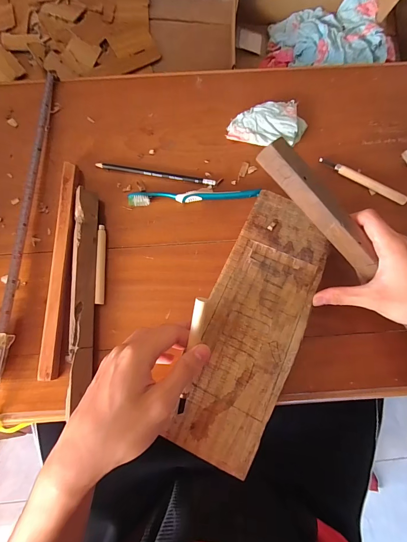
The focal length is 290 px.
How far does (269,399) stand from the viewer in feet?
0.999

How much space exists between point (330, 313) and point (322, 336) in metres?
0.031

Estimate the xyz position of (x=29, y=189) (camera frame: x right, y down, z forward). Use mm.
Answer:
(-238, -111, 393)

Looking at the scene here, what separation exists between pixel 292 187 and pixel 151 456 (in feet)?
1.370

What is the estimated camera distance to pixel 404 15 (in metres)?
0.654

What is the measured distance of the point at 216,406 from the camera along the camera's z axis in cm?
30.3

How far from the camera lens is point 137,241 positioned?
1.283 feet

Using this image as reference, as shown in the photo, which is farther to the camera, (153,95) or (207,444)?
(153,95)

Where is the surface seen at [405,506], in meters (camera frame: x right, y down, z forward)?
(0.624, 0.728, 0.887)

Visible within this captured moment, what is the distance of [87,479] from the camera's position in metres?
0.203

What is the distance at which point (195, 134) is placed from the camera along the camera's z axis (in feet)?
1.436

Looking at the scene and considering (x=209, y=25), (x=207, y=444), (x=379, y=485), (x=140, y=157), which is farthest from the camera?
(x=379, y=485)

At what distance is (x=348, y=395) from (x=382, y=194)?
277mm

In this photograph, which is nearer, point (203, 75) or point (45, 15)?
point (203, 75)

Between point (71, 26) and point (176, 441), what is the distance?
815 mm

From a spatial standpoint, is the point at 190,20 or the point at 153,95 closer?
the point at 153,95

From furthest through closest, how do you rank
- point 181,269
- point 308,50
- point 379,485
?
point 379,485 → point 308,50 → point 181,269

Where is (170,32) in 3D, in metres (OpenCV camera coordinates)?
(-0.075, -0.543, 0.651)

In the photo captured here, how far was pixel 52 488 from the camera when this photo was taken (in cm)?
20.1

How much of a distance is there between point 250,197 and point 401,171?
22.3 cm

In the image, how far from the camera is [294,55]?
0.606 m

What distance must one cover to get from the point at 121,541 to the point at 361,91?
734 millimetres

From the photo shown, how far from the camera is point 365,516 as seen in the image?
0.903 meters
